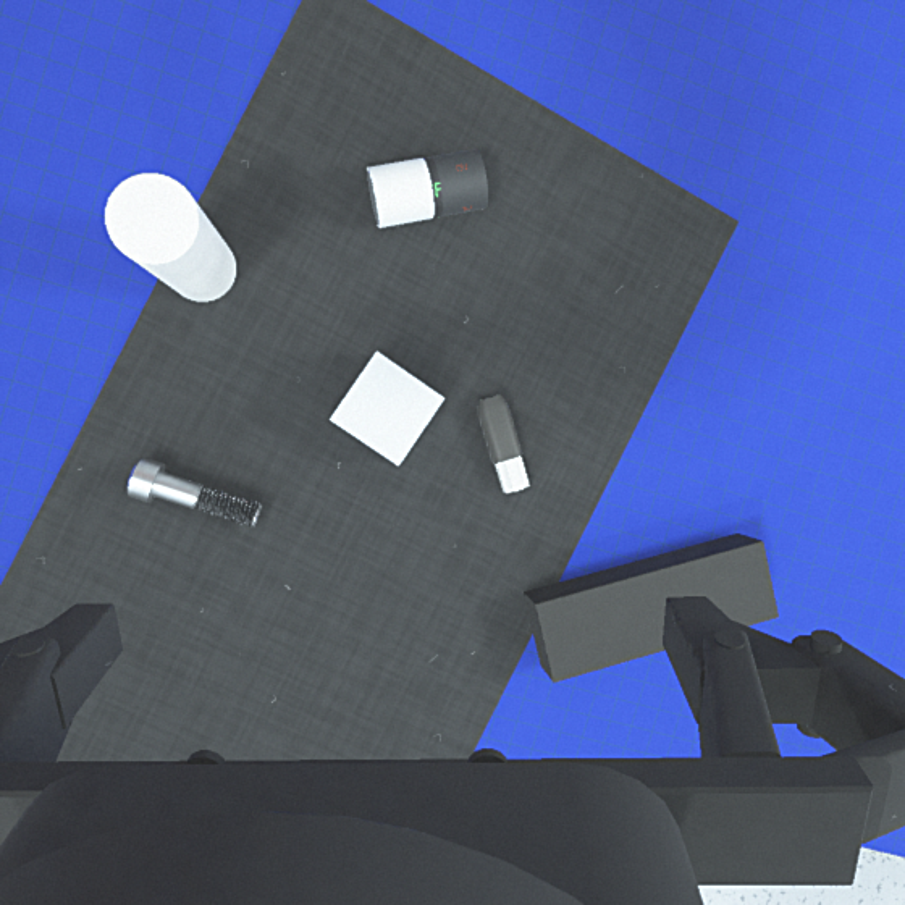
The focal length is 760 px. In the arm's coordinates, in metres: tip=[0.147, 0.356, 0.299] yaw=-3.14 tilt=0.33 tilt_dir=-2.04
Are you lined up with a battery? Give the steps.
Battery: at (429, 188)
Spot straight below the gripper: (365, 497)
Error right in the picture ≈ 0.029 m
Error up in the picture ≈ 0.137 m
Picture right, in the arm's axes = (cos(yaw), sin(yaw)) = (cos(-3.14), sin(-3.14)) = (-1.000, -0.002)
Picture up, in the arm's axes = (-sin(yaw), cos(yaw)) = (0.002, -1.000)
Move = error right × picture right + error up × picture up = 0.029 × (-1.000, -0.002) + 0.137 × (0.002, -1.000) = (-0.029, -0.137) m
New position = tip + move = (0.147, 0.356) + (-0.029, -0.137) = (0.118, 0.219) m
Length of the move = √((-0.029)² + (-0.137)²) = 0.140 m
Lined up (within 0.02 m)? 0.140 ≥ 0.02, so no
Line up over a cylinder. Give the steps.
Cylinder: at (170, 236)
Spot straight below the gripper: (365, 497)
Error right in the picture ≈ -0.066 m
Error up in the picture ≈ 0.101 m
Picture right, in the arm's axes = (cos(yaw), sin(yaw)) = (cos(-3.14), sin(-3.14)) = (-1.000, -0.002)
Picture up, in the arm's axes = (-sin(yaw), cos(yaw)) = (0.002, -1.000)
Move = error right × picture right + error up × picture up = -0.066 × (-1.000, -0.002) + 0.101 × (0.002, -1.000) = (0.066, -0.101) m
New position = tip + move = (0.147, 0.356) + (0.066, -0.101) = (0.213, 0.255) m
Length of the move = √(0.066² + (-0.101)²) = 0.121 m
Lined up already (within 0.02 m)? 0.121 ≥ 0.02, so no
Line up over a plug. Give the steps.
Plug: at (503, 443)
Spot straight below the gripper: (365, 497)
Error right in the picture ≈ 0.063 m
Error up in the picture ≈ 0.025 m
Picture right, in the arm's axes = (cos(yaw), sin(yaw)) = (cos(-3.14), sin(-3.14)) = (-1.000, -0.002)
Picture up, in the arm's axes = (-sin(yaw), cos(yaw)) = (0.002, -1.000)
Move = error right × picture right + error up × picture up = 0.063 × (-1.000, -0.002) + 0.025 × (0.002, -1.000) = (-0.063, -0.025) m
New position = tip + move = (0.147, 0.356) + (-0.063, -0.025) = (0.084, 0.331) m
Length of the move = √((-0.063)² + (-0.025)²) = 0.068 m
Lined up already (within 0.02 m)? 0.068 ≥ 0.02, so no
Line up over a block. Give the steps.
Block: at (387, 408)
Spot straight below the gripper: (365, 497)
Error right in the picture ≈ 0.009 m
Error up in the picture ≈ 0.042 m
Picture right, in the arm's axes = (cos(yaw), sin(yaw)) = (cos(-3.14), sin(-3.14)) = (-1.000, -0.002)
Picture up, in the arm's axes = (-sin(yaw), cos(yaw)) = (0.002, -1.000)
Move = error right × picture right + error up × picture up = 0.009 × (-1.000, -0.002) + 0.042 × (0.002, -1.000) = (-0.009, -0.042) m
New position = tip + move = (0.147, 0.356) + (-0.009, -0.042) = (0.138, 0.314) m
Length of the move = √((-0.009)² + (-0.042)²) = 0.043 m
Lined up already (within 0.02 m)? 0.043 ≥ 0.02, so no
